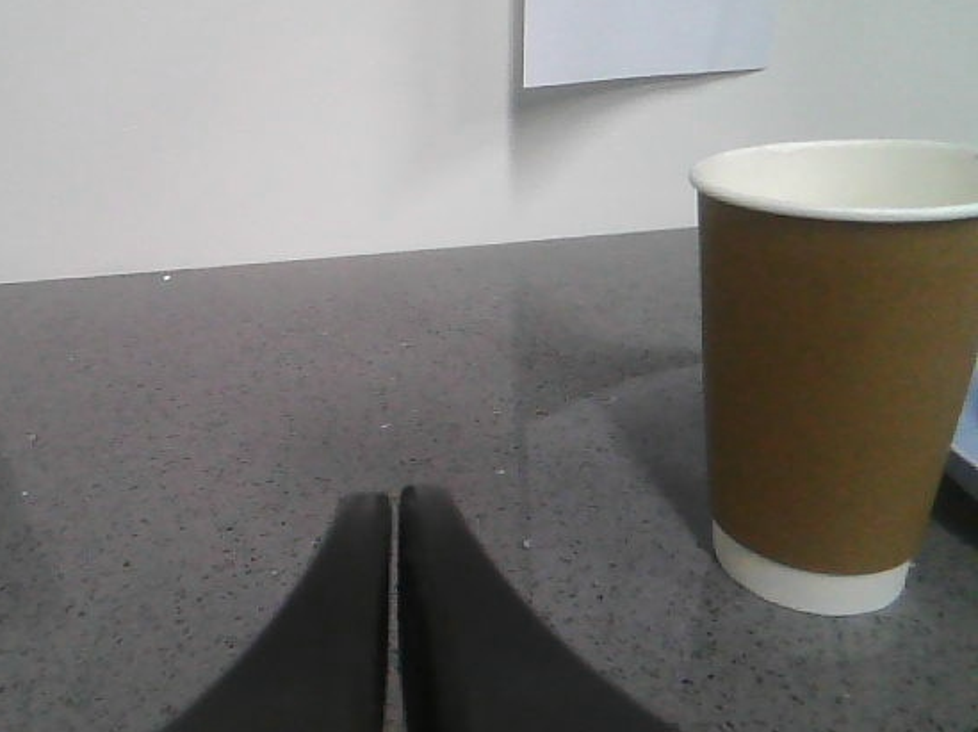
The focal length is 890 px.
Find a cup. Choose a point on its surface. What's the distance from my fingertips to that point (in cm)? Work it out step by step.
Where the fingertips would meet: at (390, 547), depth ≈ 12.0 cm
Cup: at (841, 243), depth ≈ 22.7 cm
Ahead = object depth - fingertip depth = 22.7 - 12.0 = 10.7 cm
Right of the fingertips ≈ 11.5 cm
Down from the fingertips ≈ -5.1 cm
Total distance = sqrt(ahead^2 + right^2 + down^2) = sqrt(10.7^2 + 11.5^2 + (-5.1)^2) = 16.5 cm
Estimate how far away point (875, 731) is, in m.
0.221
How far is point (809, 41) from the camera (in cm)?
63.0
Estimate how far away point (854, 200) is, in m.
0.296
